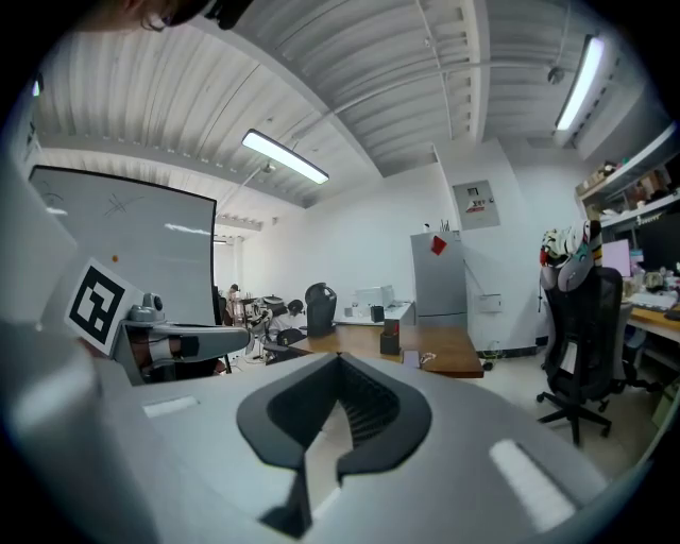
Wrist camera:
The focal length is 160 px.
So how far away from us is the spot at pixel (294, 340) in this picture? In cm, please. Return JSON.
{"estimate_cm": 139.6}
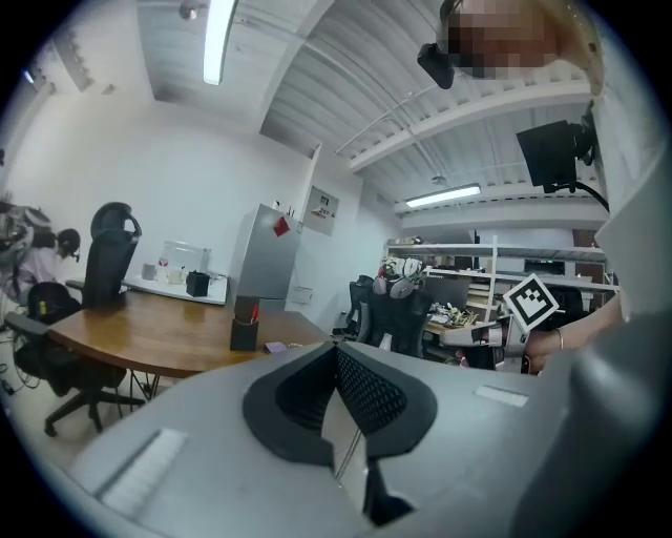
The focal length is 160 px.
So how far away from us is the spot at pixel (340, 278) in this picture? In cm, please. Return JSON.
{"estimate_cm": 249.8}
